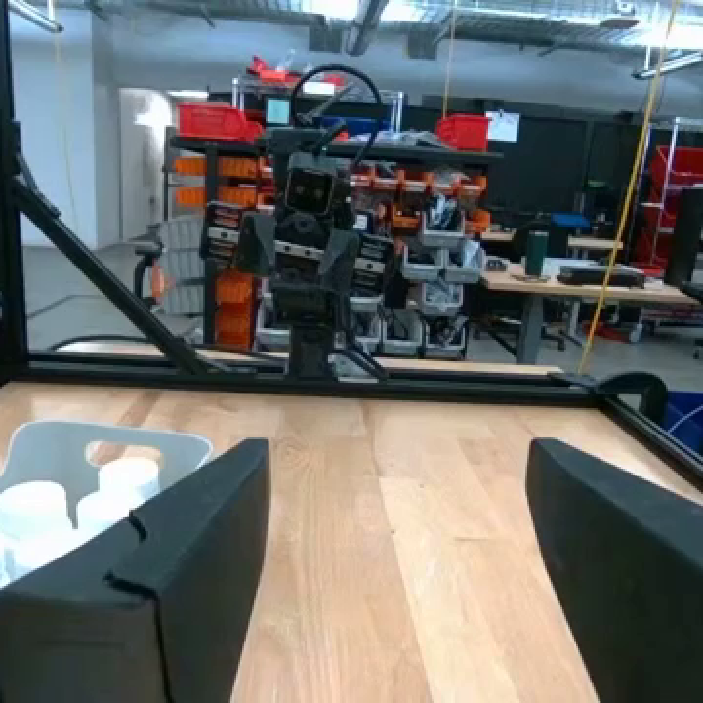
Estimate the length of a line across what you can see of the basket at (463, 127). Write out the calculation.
Actual size: about 18.7 cm
Opposite edges: (436, 130), (486, 134)
Apparent size = sqrt((486 - 436)^2 + (134 - 130)^2) = 50 px
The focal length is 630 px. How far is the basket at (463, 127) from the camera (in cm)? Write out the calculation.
Distance = focal length * actual size / apparent size = 630 * 18.7 / 50 = 235.6 cm
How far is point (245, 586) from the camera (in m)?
0.087
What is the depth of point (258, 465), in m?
0.093
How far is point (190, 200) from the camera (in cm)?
274.5
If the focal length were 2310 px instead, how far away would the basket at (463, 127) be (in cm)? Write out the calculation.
Distance = focal length * actual size / apparent size = 2310 * 18.7 / 50 = 863.9 cm
